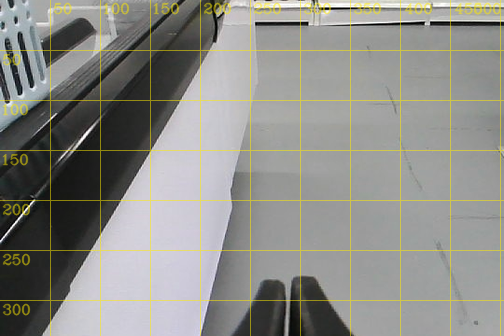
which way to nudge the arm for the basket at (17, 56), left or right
Left.
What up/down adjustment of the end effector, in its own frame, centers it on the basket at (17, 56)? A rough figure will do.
Up: 39 millimeters.
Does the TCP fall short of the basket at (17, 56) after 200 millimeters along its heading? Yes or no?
Yes.
